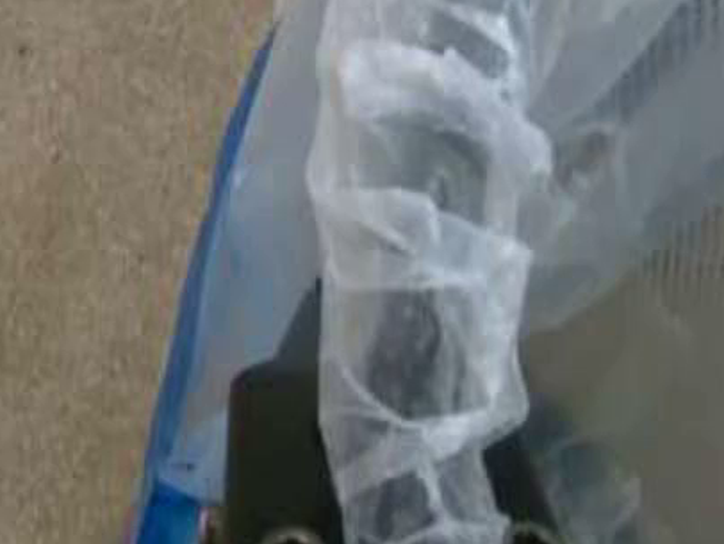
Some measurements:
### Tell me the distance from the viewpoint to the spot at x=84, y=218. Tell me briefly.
The depth is 0.351m.

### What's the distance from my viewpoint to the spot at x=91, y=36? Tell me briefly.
The depth is 0.369m.

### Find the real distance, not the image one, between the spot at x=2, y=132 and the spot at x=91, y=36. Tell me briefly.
My estimate is 0.050m.

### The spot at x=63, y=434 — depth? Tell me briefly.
The depth is 0.328m.

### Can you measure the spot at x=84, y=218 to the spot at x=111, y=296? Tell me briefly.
About 0.027m apart.

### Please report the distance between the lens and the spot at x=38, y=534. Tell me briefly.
It's 0.316m away.

